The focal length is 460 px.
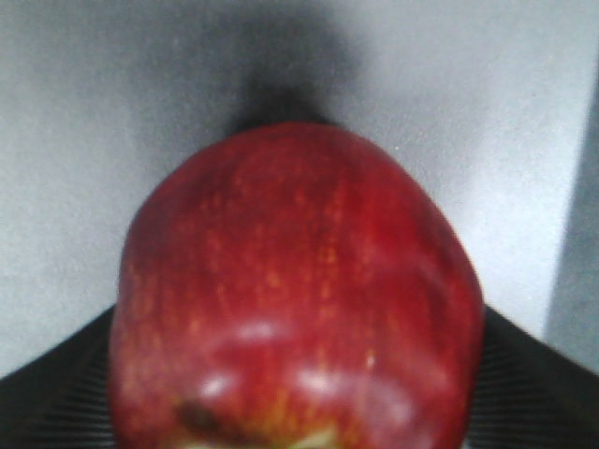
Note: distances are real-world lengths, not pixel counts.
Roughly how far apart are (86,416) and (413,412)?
4.7 centimetres

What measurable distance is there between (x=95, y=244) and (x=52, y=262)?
0.01 meters

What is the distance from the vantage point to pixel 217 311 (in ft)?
0.21

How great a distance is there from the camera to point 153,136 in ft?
0.40

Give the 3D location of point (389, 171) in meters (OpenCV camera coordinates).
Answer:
(0.016, -0.007, 0.088)

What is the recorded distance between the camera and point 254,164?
8.5 centimetres

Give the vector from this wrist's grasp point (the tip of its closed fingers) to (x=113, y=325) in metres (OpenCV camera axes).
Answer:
(-0.034, -0.009, -0.036)

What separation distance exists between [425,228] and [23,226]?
111mm

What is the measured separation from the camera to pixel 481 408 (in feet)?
0.24

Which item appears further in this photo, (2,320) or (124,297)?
(2,320)

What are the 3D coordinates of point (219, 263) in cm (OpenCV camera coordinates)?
(-1.3, 0.8, 7.3)

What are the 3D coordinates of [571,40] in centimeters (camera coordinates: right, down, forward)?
(6.5, -4.1, 11.5)

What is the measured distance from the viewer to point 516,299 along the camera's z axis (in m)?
0.15

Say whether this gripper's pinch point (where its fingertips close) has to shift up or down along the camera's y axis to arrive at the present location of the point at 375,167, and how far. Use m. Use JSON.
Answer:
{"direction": "up", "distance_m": 0.038}

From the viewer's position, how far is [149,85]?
4.59 inches

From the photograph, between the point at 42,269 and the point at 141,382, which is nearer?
the point at 141,382

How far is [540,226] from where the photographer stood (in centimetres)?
13.6

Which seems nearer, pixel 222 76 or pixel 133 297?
pixel 133 297

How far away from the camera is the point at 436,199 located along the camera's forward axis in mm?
134

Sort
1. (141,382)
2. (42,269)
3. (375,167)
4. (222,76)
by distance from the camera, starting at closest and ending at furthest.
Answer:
(141,382), (375,167), (222,76), (42,269)

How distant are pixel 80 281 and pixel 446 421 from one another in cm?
11.4

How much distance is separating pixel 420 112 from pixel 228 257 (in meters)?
0.07

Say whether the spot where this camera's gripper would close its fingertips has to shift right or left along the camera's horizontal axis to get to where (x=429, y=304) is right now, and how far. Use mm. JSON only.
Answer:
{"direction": "right", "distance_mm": 19}

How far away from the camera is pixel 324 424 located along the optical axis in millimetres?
67

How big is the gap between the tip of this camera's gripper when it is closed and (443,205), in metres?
0.05

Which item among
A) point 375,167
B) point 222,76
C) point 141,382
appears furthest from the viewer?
point 222,76
